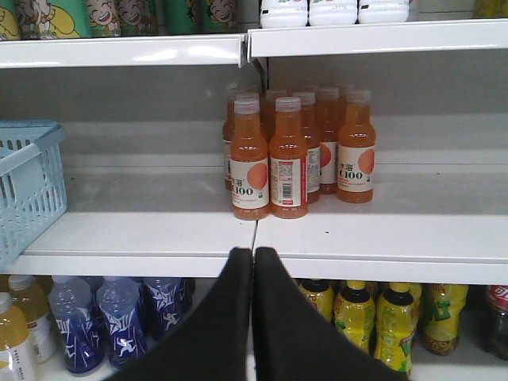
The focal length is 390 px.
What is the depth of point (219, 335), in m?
0.071
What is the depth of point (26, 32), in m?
0.545
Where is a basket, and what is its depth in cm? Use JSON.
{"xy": [32, 188], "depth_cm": 60.2}
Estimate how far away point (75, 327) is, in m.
0.709
